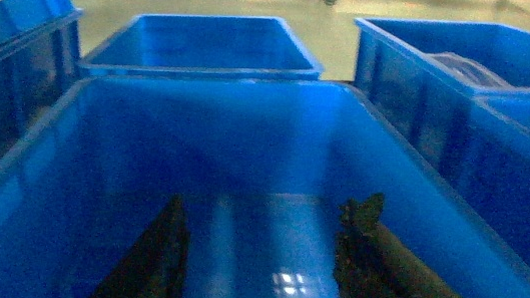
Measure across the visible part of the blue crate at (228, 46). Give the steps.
Actual size ≈ 31.5 cm
Opposite edges: (102, 45), (305, 48)
Size in the image = √((305 - 102)² + (48 - 45)²) = 203 px
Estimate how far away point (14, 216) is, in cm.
28.4
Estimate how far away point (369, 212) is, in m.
0.089
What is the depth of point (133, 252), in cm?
8.3
